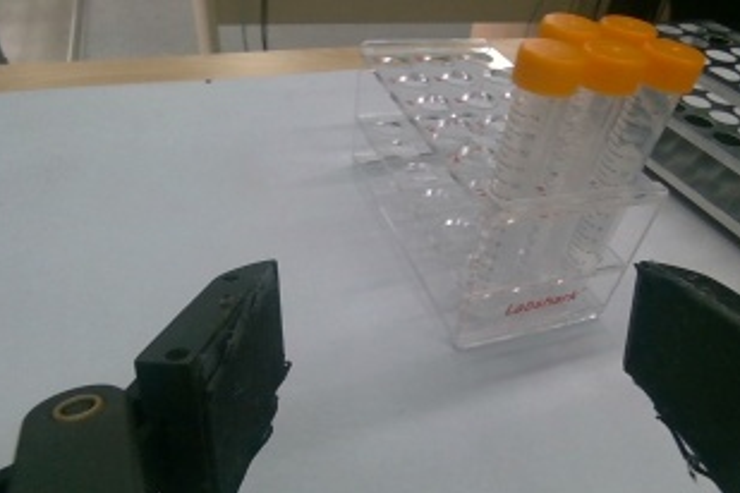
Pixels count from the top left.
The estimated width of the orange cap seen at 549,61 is 2 centimeters.
